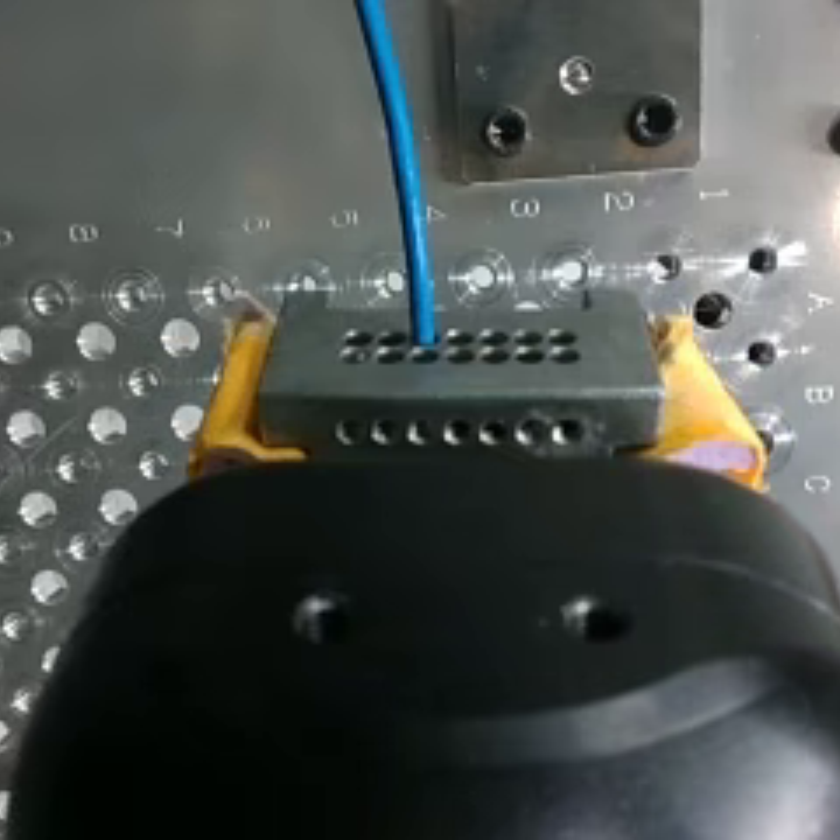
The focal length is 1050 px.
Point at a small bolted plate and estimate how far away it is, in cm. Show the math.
Pixel: (558, 61)
Endpoints: (456, 91), (701, 91)
Size in pixels = 701 − 456 = 245 px
Actual size ≈ 5.0 cm
Depth = focal length × actual size / size in pixels = 1050 × 5.0 / 245 = 21.4 cm
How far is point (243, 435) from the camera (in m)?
0.115
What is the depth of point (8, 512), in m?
0.257
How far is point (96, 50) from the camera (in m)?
0.230
